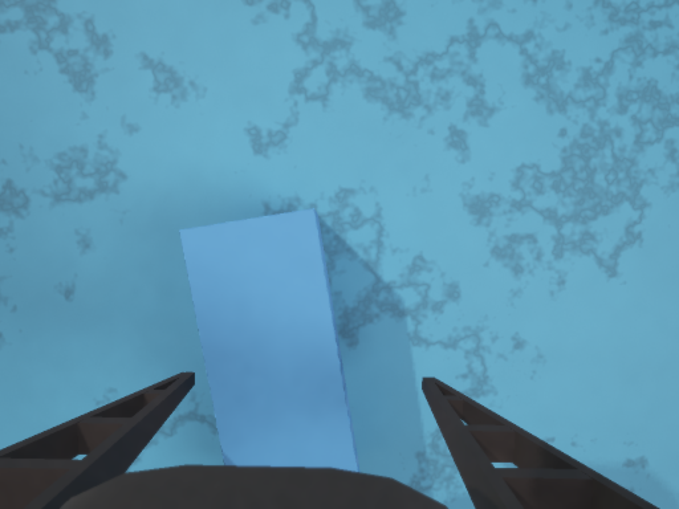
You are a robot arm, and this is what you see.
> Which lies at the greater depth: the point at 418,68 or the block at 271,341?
the point at 418,68
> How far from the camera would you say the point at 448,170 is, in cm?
18 cm
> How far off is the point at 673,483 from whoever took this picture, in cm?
20 cm
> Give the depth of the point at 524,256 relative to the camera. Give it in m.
0.19 m
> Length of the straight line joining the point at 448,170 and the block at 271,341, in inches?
5 in
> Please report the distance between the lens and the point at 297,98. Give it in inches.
7 in
